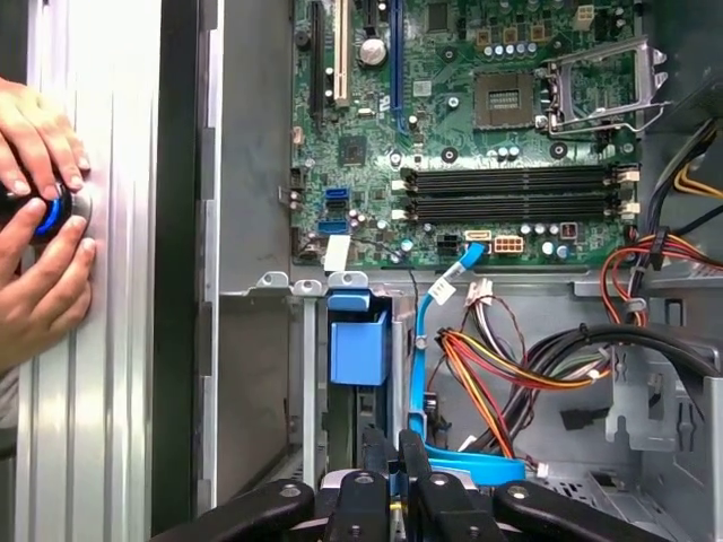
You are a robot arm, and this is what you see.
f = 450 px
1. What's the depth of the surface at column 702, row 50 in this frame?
0.240 metres.
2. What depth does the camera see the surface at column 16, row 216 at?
0.355 metres.
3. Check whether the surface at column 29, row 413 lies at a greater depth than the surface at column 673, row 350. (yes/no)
Yes.
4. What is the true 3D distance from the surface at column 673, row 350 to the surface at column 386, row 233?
0.190 metres.
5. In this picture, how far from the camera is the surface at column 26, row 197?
0.365 metres.
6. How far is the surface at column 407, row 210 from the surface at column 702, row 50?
0.186 metres.
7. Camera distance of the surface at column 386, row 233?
0.332 metres.
